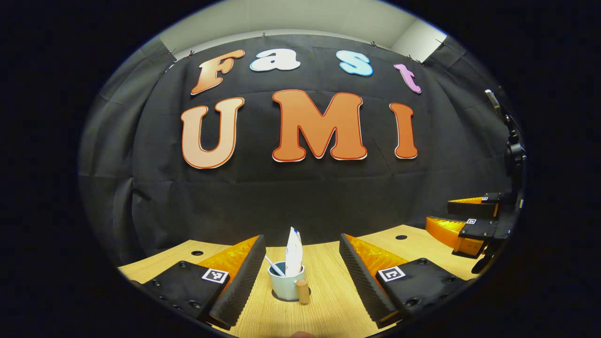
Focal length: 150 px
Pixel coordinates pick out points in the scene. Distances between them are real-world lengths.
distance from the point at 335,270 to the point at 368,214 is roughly 33.7 cm
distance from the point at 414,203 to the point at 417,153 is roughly 31.4 cm
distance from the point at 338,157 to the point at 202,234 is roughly 73.0 cm
